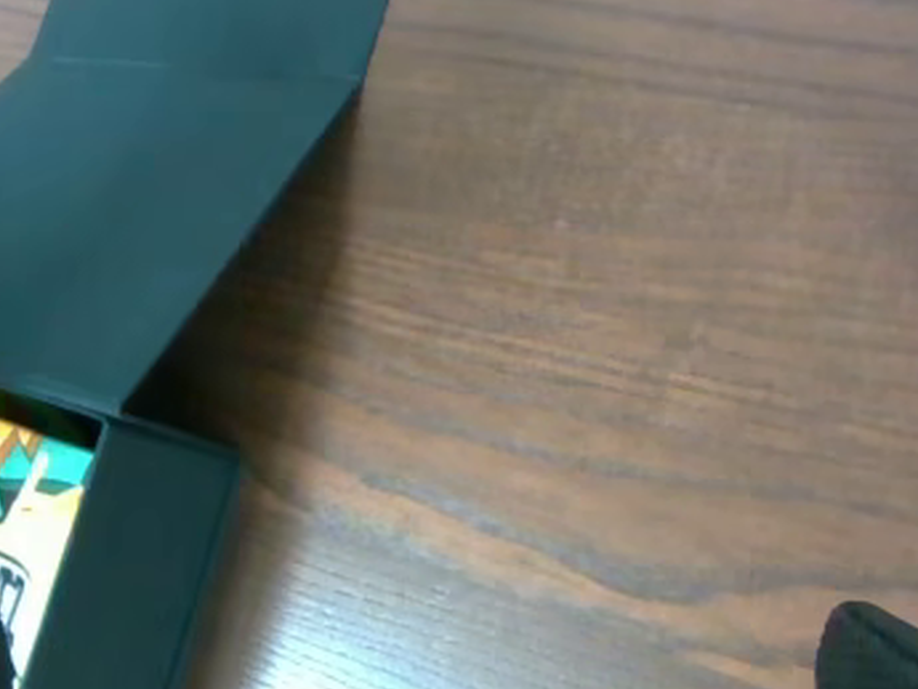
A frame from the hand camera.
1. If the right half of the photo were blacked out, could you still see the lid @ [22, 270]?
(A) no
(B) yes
B
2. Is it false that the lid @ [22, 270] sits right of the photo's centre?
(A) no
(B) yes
B
